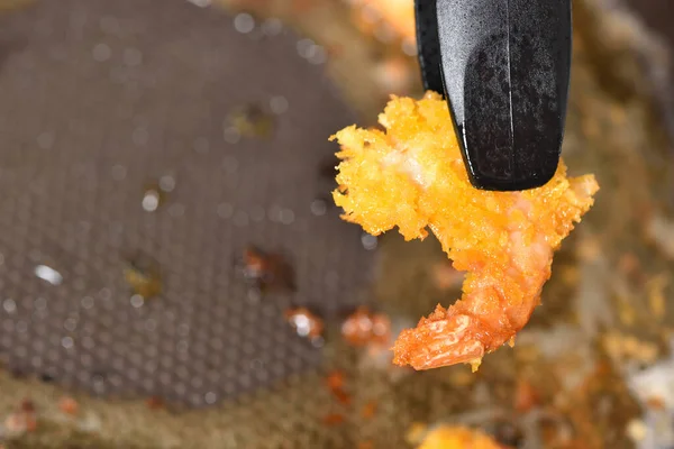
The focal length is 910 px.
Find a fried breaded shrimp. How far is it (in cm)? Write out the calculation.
Position in the image: (462, 225)
Edge pixels: (379, 119), (525, 323)
Span in the image = sqrt((525 - 379)^2 + (323 - 119)^2) = 251 px
True span: about 5.0 cm
Distance from the camera = focal length * true span / span in the image = 910 * 5.0 / 251 = 18.1 cm
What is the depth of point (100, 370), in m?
0.256
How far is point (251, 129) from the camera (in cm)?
26.9
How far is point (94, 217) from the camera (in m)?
0.262
